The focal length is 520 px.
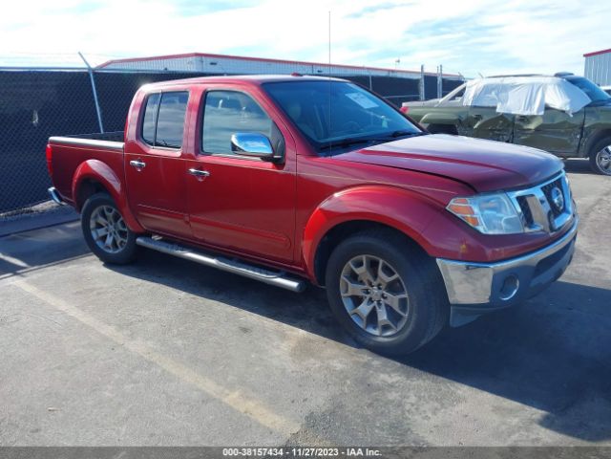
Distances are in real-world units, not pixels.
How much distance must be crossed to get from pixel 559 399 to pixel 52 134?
8.96 meters

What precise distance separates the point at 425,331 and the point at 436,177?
96cm

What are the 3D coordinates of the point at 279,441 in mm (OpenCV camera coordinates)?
(-138, 1115, 2750)

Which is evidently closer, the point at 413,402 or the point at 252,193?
the point at 413,402

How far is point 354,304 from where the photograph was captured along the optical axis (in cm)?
367

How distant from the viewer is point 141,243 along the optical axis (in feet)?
16.7

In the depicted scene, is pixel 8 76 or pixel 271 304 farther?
pixel 8 76

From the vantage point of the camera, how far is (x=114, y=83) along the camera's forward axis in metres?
9.96

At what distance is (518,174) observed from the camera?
10.7ft

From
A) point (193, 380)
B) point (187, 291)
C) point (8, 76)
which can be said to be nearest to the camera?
point (193, 380)

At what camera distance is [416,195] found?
3.17m

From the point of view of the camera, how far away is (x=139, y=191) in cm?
492

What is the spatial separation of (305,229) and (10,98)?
7.10m

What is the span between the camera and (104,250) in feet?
18.3

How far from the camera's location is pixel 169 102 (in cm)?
473

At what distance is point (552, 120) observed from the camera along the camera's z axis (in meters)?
9.55

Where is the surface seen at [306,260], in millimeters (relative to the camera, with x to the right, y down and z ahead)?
(10, 222, 3730)

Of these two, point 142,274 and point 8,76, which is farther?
point 8,76

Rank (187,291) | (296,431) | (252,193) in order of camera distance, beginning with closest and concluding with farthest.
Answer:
(296,431) → (252,193) → (187,291)

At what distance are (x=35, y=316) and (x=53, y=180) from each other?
213 centimetres

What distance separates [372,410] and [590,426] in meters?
1.14

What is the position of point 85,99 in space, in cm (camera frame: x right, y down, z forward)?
(-400, -235, 948)

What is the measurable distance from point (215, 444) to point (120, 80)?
8.87m
